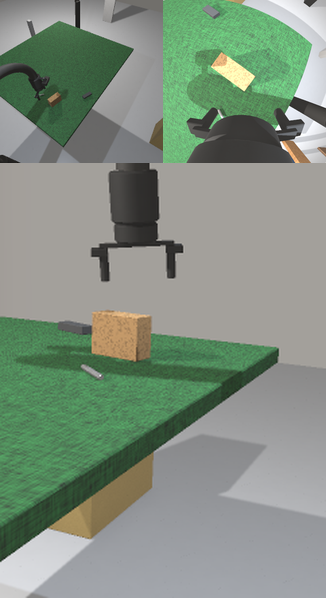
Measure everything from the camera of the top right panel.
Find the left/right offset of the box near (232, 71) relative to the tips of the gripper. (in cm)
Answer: 3 cm left.
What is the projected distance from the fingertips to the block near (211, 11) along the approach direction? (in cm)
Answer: 14 cm.
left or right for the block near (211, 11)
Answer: Left.
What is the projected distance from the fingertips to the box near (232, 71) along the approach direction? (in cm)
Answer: 7 cm.
